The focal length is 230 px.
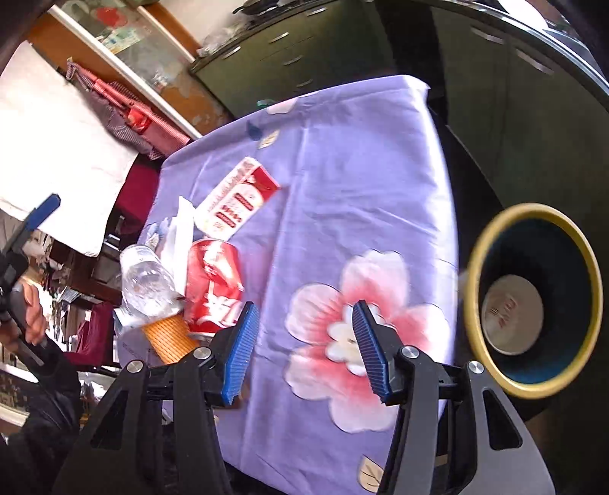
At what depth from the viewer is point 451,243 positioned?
0.179 m

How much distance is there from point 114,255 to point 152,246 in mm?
2677

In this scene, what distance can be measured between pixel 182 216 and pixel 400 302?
256mm

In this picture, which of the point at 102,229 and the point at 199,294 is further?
the point at 102,229

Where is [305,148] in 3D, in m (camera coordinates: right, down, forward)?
(0.005, -0.144, 0.305)

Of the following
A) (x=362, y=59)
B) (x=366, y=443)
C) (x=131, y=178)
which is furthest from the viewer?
(x=362, y=59)

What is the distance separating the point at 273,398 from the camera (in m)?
0.194

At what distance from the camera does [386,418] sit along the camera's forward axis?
0.480 ft

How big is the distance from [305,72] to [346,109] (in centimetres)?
152.7

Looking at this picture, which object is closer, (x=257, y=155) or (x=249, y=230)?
(x=249, y=230)

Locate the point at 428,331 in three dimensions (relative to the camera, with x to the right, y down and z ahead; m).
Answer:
(0.102, 0.065, 0.161)

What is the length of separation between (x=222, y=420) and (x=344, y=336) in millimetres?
177

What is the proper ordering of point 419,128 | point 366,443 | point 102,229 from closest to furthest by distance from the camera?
point 366,443 → point 419,128 → point 102,229

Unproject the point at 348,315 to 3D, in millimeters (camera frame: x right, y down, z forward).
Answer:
(41, 56, 198)

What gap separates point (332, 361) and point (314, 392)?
35 millimetres

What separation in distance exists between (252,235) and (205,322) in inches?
4.90

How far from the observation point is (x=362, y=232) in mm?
221

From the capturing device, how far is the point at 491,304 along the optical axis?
0.594 feet

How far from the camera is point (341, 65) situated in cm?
129.7

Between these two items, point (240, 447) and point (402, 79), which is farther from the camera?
point (402, 79)

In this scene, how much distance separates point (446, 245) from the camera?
0.180m

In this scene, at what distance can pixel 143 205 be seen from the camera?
118.0cm

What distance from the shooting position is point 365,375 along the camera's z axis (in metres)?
0.170
